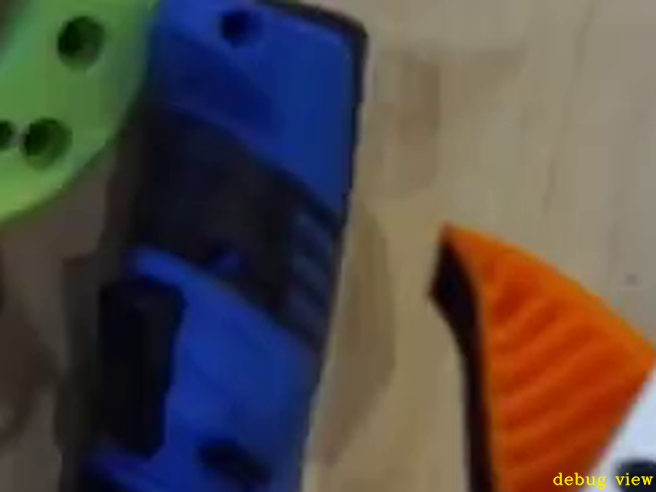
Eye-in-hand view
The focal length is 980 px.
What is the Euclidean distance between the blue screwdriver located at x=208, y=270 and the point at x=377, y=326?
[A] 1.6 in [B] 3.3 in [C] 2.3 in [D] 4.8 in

[B] 3.3 in

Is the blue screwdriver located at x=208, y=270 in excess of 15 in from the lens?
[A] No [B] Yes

[A] No

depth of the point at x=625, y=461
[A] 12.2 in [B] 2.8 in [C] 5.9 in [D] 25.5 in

[C] 5.9 in

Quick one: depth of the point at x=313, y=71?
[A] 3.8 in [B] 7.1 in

[B] 7.1 in

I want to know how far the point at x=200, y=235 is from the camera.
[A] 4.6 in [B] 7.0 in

[B] 7.0 in

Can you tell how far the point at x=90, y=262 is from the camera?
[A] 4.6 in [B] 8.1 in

[B] 8.1 in

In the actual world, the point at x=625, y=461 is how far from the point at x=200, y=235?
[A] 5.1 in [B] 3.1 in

[B] 3.1 in

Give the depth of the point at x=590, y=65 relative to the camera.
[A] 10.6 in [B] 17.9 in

[A] 10.6 in

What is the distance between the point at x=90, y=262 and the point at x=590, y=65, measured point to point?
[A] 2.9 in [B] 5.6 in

[B] 5.6 in

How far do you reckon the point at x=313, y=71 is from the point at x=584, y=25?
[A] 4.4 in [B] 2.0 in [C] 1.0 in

[A] 4.4 in

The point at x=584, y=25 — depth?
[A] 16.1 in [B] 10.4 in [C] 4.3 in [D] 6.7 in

[B] 10.4 in

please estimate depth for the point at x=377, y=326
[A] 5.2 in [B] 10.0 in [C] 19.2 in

[B] 10.0 in

